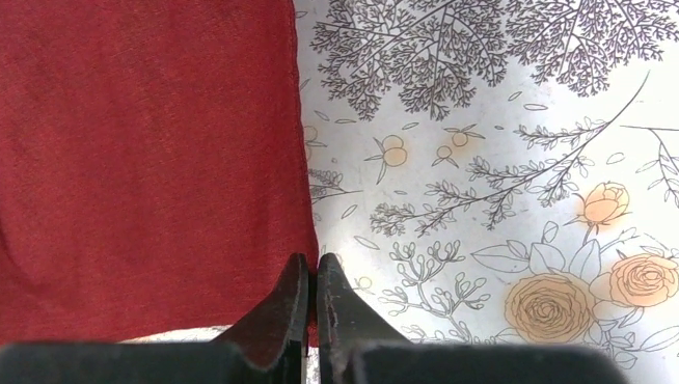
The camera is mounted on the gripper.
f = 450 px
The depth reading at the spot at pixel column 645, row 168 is seven inches.
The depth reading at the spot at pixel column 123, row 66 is nine inches.
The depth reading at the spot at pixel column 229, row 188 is ten inches.
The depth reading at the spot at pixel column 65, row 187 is ten inches.
